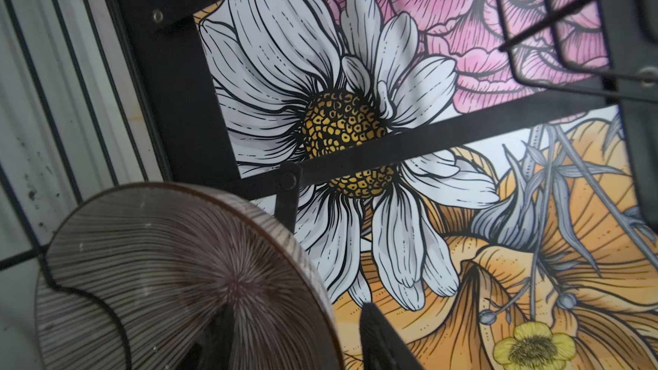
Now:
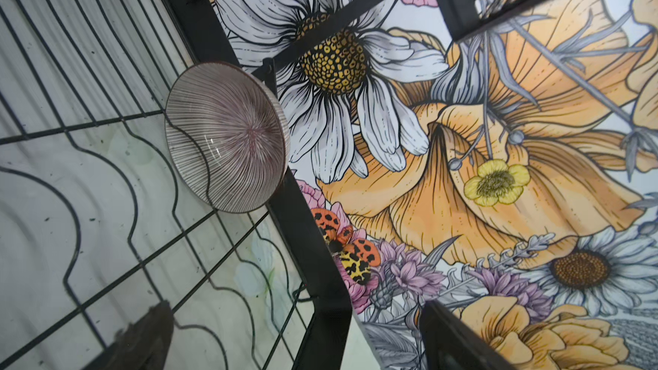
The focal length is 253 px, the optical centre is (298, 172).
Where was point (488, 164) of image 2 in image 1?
[528, 325]
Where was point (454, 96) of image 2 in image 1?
[499, 235]
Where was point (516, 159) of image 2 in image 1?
[563, 327]
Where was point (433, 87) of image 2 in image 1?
[476, 218]
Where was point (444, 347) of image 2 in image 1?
on the gripper
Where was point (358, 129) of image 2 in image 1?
[369, 246]
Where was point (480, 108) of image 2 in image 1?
[529, 257]
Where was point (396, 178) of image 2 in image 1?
[408, 318]
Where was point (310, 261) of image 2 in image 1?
out of view
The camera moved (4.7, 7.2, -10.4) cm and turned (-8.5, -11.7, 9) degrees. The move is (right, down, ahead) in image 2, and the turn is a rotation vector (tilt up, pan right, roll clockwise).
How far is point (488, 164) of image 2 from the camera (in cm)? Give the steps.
Match in image 1: (528, 325)
Lens distortion: small, but non-square pixels can throw off triangulation
Depth ≈ 30.4 cm
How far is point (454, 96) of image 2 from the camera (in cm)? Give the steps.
Match in image 1: (499, 235)
Lens distortion: small
Corrected for the turn = (499, 235) rotated by (8.5, 11.7, -9) degrees = (602, 163)
Disparity in x = 602 − 454 = 148 px
Pixels from centre = 602 − 298 = 304 px
Depth = (focal length × move right − pixels from centre × move ahead) / disparity = (253 × 4.7 − 304 × (-10.4)) / 148 = (1189.1 − (-3161.6)) / 148 = 4350.7 / 148 = 29.4 cm
